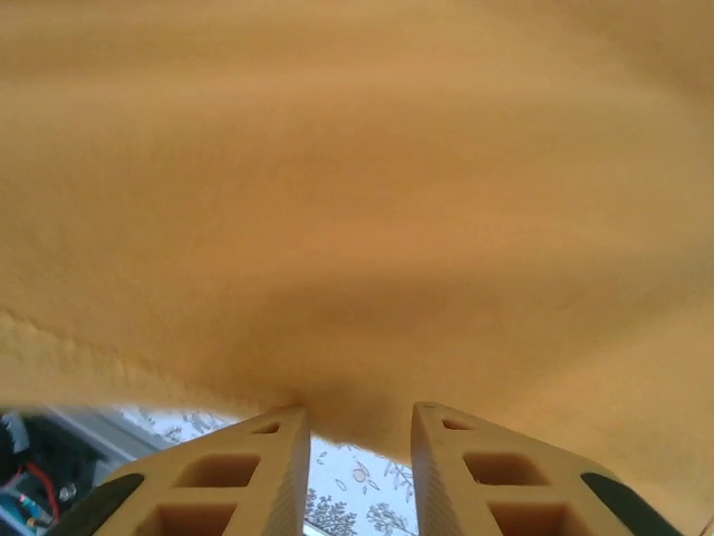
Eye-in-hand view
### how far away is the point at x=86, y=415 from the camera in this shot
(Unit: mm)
344 mm

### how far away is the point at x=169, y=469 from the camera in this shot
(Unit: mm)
66 mm

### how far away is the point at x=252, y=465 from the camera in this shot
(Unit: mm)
71 mm

